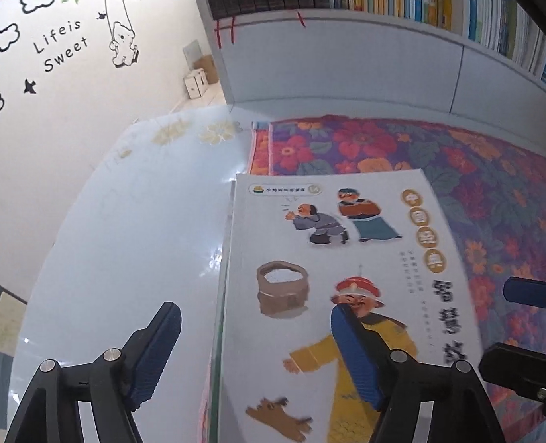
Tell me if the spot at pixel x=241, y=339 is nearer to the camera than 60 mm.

No

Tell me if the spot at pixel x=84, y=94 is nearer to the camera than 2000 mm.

Yes

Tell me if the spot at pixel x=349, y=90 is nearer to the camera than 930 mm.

Yes

